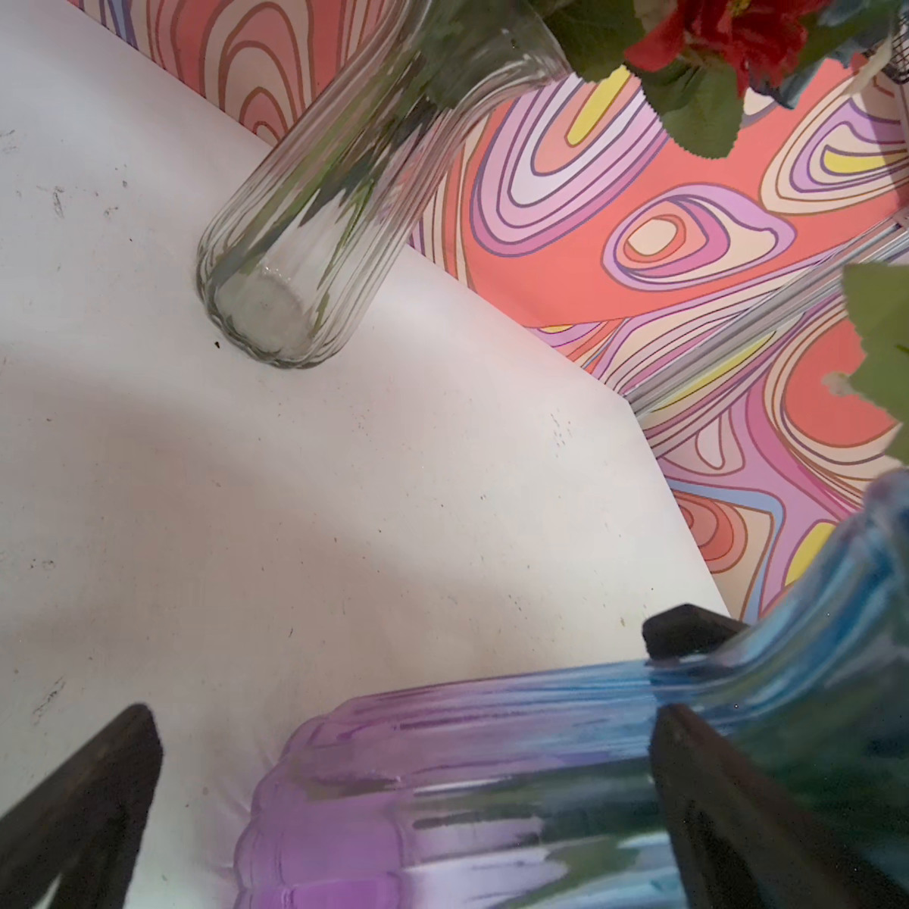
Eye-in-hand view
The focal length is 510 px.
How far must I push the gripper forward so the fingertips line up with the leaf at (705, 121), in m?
The leaf at (705, 121): 0.223 m.
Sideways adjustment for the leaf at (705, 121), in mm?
Estimate: 147 mm to the right.
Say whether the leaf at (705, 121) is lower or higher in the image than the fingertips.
In the image, the leaf at (705, 121) appears higher than the fingertips.
